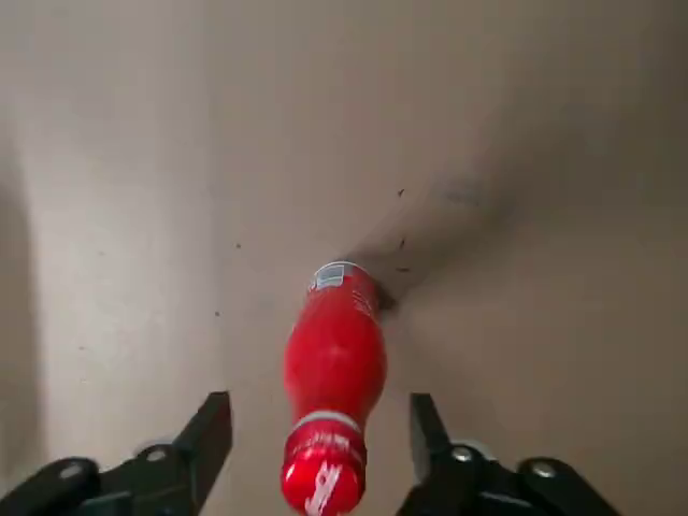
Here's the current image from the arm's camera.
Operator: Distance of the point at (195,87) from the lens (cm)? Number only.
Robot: 27
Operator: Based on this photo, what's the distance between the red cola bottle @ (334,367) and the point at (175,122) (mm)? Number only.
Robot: 207
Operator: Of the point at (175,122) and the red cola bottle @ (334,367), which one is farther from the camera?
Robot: point at (175,122)
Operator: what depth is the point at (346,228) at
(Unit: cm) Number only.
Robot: 29
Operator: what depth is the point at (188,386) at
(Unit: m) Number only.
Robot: 0.33
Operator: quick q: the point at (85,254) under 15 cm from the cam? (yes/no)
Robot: no
